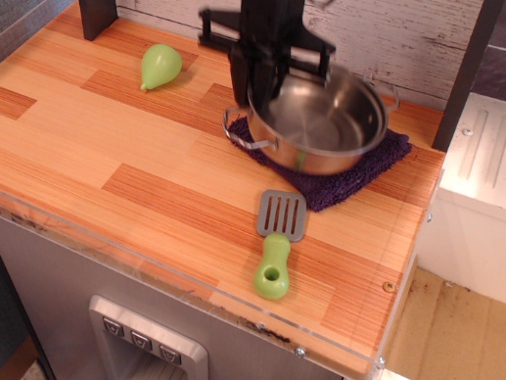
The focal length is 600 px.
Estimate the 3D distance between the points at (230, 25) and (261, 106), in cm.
6.4
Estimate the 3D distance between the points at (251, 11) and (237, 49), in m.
0.032
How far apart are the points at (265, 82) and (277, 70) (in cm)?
1.5
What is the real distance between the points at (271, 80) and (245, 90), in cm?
2.9
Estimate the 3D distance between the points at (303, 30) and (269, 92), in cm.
4.9
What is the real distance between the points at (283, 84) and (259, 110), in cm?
2.6
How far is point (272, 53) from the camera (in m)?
0.415
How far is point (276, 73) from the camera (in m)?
0.414
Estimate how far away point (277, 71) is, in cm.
41.3
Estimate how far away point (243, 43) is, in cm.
42.4
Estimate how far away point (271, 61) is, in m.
0.410
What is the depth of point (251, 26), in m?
0.406
